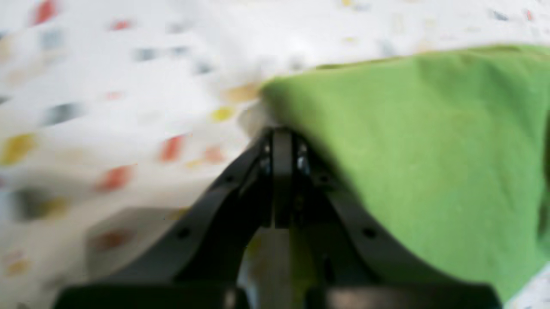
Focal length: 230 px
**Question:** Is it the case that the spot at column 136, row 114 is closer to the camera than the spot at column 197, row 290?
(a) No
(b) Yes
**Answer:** a

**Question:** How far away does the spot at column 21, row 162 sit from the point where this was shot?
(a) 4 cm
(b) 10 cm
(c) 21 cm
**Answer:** b

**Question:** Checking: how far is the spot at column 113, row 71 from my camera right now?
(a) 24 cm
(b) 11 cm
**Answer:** b

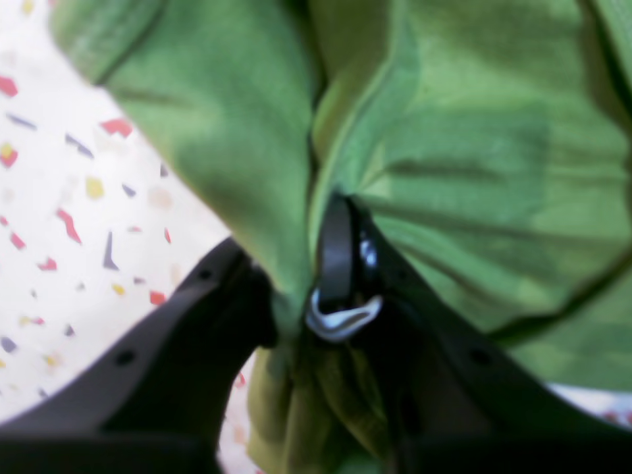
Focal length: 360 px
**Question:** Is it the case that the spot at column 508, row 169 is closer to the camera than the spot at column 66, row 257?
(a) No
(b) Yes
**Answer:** b

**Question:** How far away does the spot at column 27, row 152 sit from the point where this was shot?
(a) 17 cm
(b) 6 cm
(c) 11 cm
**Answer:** a

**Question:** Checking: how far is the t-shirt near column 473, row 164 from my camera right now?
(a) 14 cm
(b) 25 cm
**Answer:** a

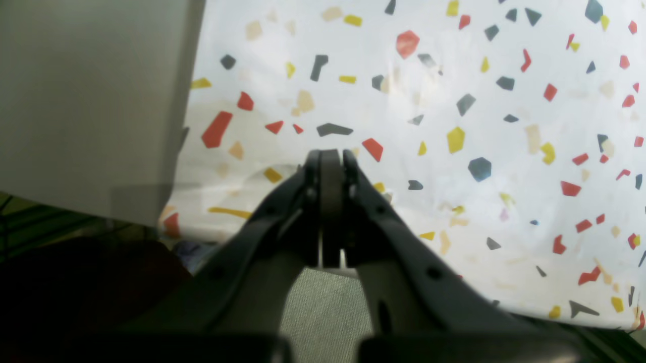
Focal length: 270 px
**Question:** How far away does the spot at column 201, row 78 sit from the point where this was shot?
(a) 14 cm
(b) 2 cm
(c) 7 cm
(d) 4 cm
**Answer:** a

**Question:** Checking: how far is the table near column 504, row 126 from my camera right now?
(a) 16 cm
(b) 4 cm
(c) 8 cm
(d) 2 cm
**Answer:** a

